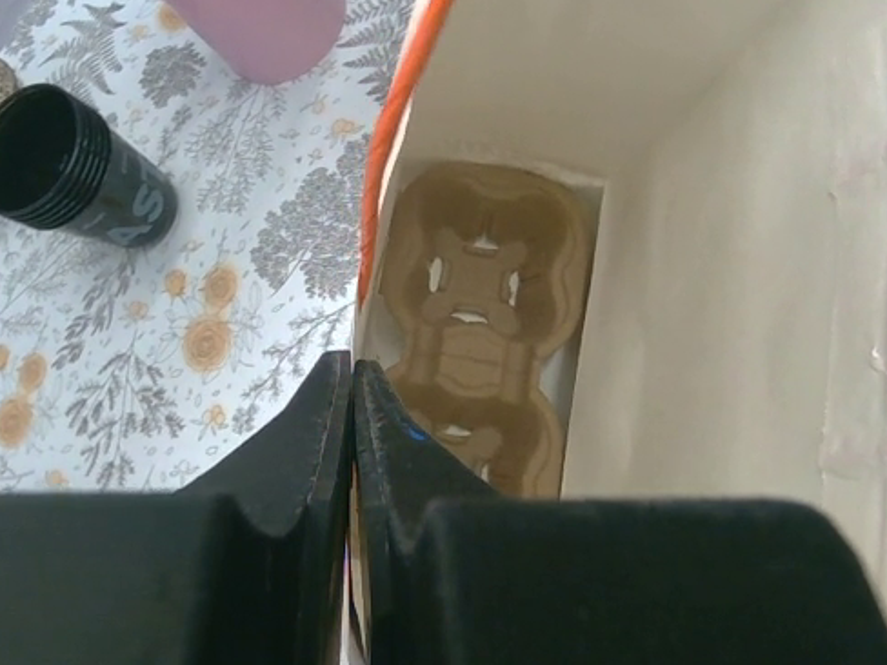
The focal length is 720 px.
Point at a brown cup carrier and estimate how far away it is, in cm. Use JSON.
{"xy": [488, 251], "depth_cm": 37.1}
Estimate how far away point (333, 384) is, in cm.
12.3
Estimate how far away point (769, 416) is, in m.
0.217
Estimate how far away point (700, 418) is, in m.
0.254
